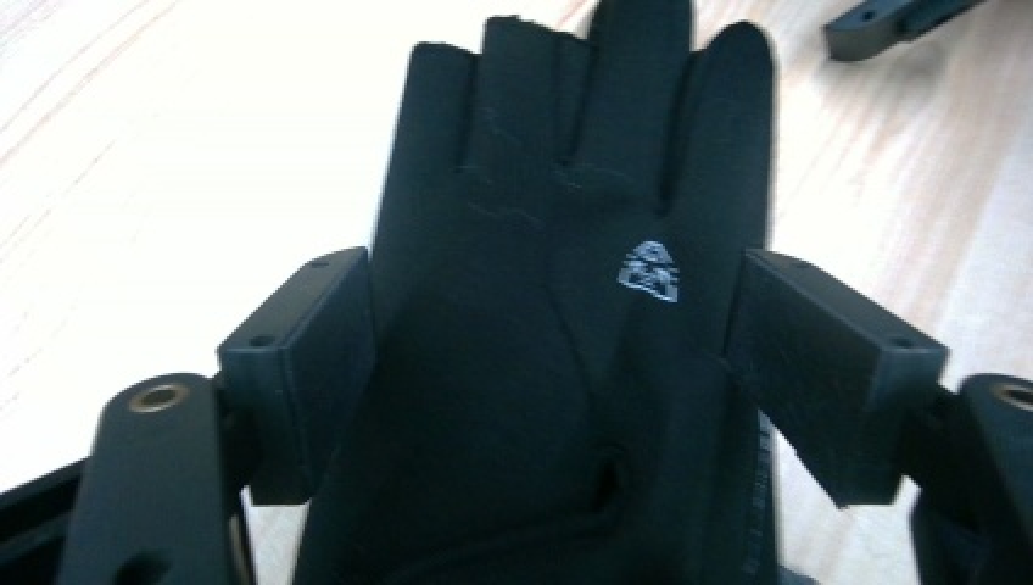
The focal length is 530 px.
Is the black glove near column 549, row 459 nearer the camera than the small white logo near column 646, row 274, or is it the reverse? the black glove
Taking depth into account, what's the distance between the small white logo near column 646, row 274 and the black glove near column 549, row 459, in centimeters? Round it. 6cm
